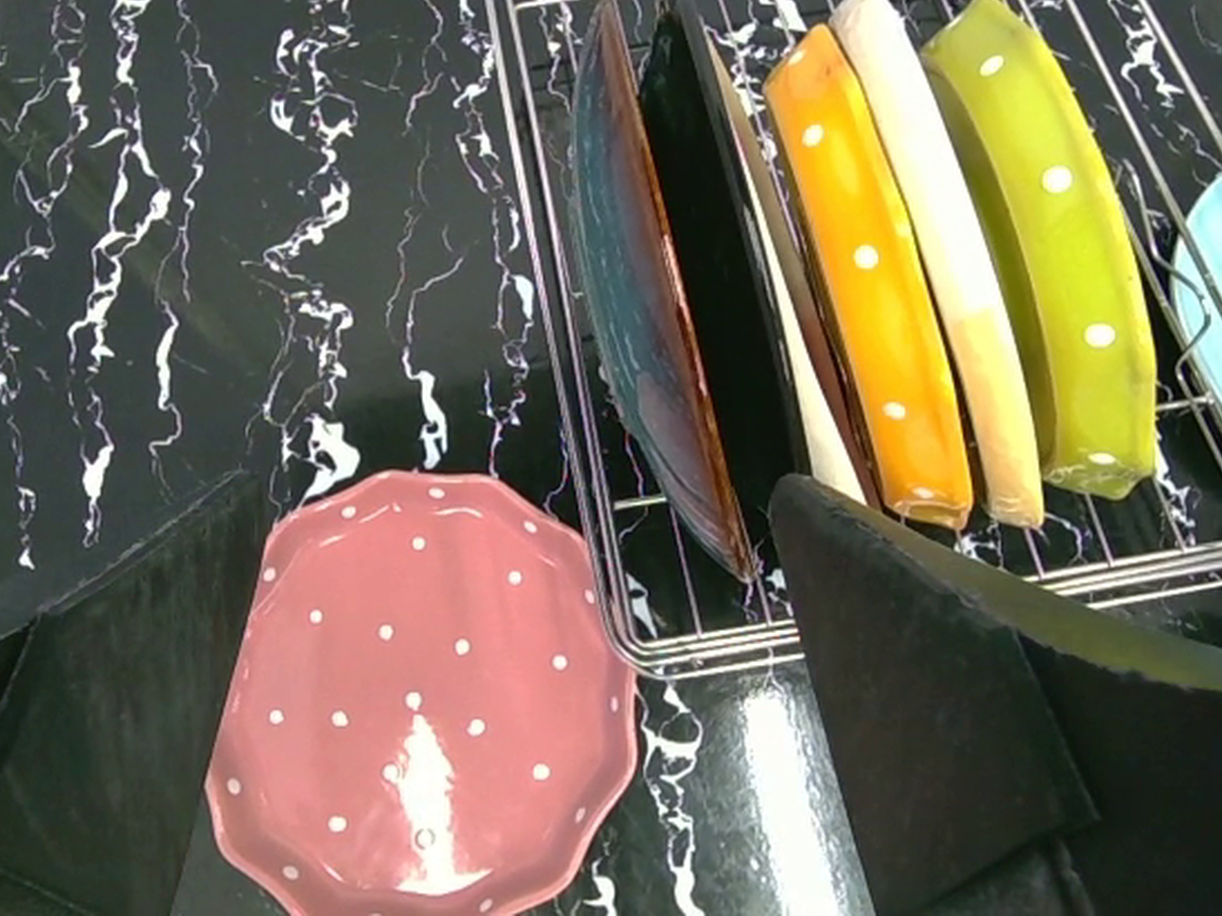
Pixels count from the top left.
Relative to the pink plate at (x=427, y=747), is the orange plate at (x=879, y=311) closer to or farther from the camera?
closer
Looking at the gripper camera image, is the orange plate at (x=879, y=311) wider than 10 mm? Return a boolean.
true
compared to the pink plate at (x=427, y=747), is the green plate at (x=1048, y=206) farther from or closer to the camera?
closer
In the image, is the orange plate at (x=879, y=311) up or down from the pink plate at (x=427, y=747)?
up
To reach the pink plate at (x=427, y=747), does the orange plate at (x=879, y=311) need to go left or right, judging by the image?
left
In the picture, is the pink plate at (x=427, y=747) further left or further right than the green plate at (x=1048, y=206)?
left
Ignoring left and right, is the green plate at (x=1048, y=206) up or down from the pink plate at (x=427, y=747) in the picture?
up
